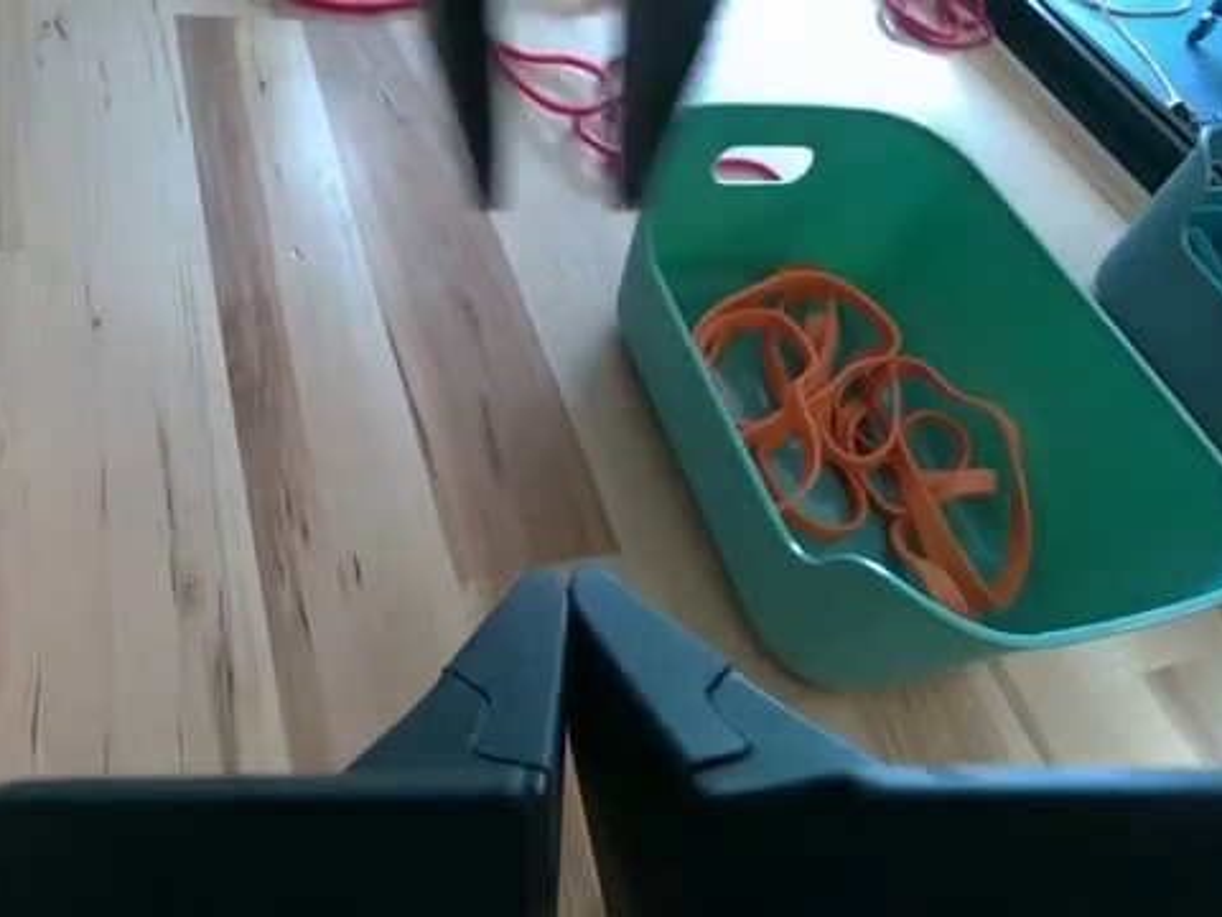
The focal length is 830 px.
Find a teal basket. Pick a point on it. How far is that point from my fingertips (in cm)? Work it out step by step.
Where the fingertips would meet: pixel (574, 599), depth ≈ 10.9 cm
Teal basket: pixel (889, 215), depth ≈ 25.1 cm
Ahead = object depth - fingertip depth = 25.1 - 10.9 = 14.2 cm
Right of the fingertips ≈ 11.0 cm
Down from the fingertips ≈ -9.2 cm
Total distance = √(ahead² + right² + down²) = √(14.2² + 11.0² + (-9.2)²) = 20.2 cm
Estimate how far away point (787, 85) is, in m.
0.354
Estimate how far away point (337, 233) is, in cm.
24.8
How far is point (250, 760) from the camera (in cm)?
16.4
